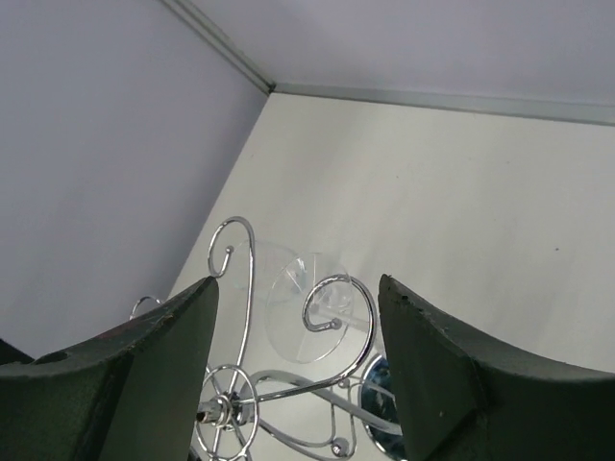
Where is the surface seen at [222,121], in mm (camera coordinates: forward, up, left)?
(885, 264, 200)

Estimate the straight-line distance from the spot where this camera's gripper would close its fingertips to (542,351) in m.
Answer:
0.392

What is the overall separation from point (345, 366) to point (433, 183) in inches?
11.78

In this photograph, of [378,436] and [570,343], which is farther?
[378,436]

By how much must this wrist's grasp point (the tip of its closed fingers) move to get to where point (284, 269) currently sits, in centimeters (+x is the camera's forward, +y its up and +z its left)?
(52.2, -4.3, 3.6)

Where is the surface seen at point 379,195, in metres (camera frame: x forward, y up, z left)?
(0.611, 0.062, -0.116)

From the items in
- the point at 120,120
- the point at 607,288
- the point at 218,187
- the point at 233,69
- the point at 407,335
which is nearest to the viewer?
the point at 407,335

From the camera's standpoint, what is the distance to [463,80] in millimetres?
555

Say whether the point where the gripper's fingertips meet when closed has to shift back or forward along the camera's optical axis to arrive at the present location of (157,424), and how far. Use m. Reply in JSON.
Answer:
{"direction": "back", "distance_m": 0.063}

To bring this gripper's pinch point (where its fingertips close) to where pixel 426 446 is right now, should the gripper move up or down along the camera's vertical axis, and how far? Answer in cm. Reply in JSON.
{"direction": "down", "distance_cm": 3.3}

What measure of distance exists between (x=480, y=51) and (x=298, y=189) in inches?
14.73

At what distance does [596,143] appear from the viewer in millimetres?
451

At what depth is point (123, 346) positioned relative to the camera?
8.0 centimetres

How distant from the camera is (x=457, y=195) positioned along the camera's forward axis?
0.533m

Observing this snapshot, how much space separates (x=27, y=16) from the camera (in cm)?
59.3

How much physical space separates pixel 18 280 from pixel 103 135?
1.032ft

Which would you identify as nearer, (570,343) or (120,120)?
(570,343)

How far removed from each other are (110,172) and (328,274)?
0.487 m

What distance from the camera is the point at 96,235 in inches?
30.23

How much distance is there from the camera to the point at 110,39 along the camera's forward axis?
2.228 ft

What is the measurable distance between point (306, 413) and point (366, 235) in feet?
0.934

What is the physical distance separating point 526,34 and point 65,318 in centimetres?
92.4

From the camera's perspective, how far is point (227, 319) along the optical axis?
722mm

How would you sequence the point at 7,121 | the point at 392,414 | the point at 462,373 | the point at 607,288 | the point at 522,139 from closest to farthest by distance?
the point at 462,373 → the point at 607,288 → the point at 392,414 → the point at 522,139 → the point at 7,121

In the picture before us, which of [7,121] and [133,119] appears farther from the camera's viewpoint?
[133,119]

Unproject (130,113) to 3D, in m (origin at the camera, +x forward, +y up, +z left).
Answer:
(0.742, 0.238, 0.352)

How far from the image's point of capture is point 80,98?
67.6cm
